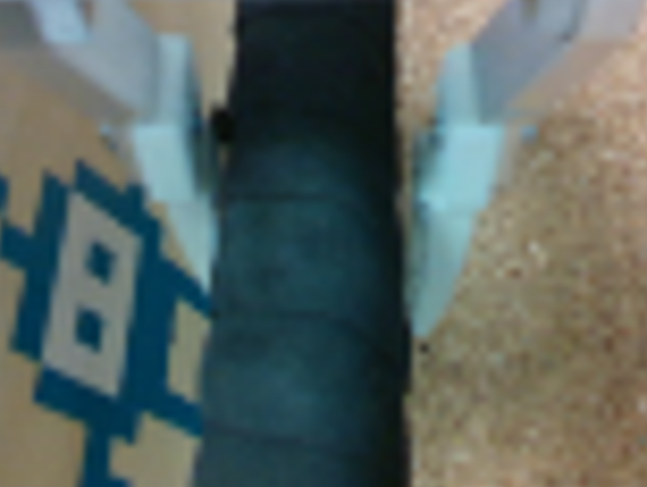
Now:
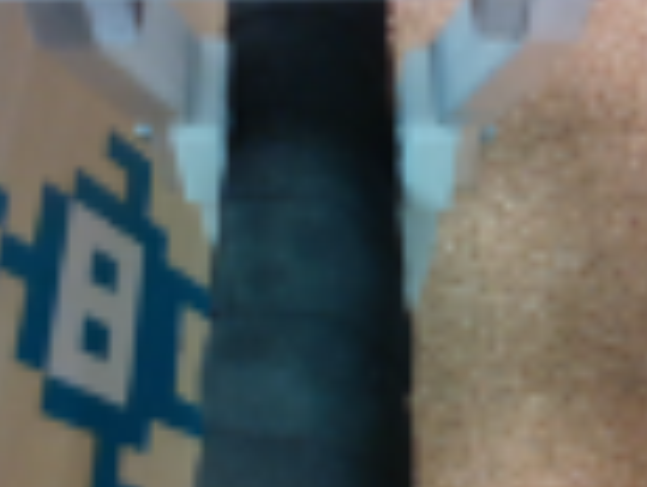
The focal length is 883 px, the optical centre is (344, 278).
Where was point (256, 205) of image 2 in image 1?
moved
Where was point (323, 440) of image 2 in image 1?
moved
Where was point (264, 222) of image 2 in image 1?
moved
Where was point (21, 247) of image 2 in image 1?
moved
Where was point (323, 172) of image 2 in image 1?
moved
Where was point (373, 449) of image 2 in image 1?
moved
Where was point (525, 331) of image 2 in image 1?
out of view
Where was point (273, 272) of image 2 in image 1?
moved
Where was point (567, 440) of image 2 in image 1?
out of view
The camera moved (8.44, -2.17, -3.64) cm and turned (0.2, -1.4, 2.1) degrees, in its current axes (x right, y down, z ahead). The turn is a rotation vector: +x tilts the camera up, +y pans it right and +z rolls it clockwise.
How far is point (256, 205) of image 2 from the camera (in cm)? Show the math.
Same point in image 1: it moved, so can't triangulate
Depth by eye ≈ 13.8 cm
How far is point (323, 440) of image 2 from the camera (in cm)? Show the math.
Same point in image 1: it moved, so can't triangulate
Depth by eye ≈ 12.3 cm
